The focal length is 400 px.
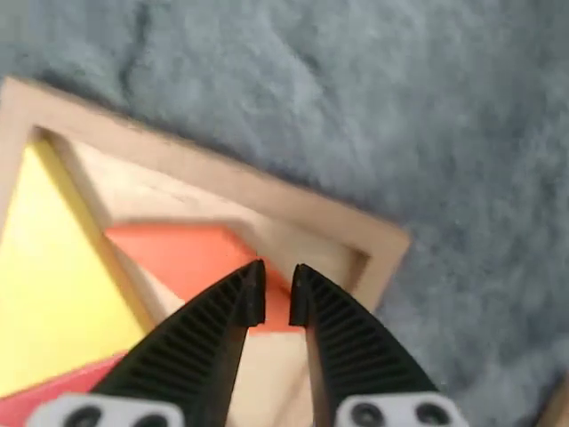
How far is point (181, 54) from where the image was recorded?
11.1 centimetres

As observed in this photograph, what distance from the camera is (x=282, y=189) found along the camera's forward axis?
0.117m

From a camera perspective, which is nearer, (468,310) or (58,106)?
(58,106)

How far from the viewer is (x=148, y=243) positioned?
123 millimetres

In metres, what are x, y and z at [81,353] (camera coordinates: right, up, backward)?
(-0.064, -0.047, -0.131)

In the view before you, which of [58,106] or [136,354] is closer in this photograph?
[136,354]

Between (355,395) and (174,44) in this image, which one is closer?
(355,395)

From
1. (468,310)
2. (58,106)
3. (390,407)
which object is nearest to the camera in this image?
(390,407)

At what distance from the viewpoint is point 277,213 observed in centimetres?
12.0

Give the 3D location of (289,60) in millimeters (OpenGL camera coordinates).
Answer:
(2, 41, -112)

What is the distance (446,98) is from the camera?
116 millimetres

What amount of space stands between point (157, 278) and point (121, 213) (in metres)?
0.023

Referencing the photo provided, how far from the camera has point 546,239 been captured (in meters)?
0.131

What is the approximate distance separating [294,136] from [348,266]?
0.148 feet

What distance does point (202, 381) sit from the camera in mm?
83

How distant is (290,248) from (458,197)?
5.4cm

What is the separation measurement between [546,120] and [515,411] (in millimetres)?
108

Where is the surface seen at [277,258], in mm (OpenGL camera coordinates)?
(-1, -16, -128)

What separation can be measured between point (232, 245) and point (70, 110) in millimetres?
58

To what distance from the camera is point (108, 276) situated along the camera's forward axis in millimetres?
124

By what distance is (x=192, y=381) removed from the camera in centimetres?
8.3

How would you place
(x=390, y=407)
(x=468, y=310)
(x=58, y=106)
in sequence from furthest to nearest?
1. (x=468, y=310)
2. (x=58, y=106)
3. (x=390, y=407)
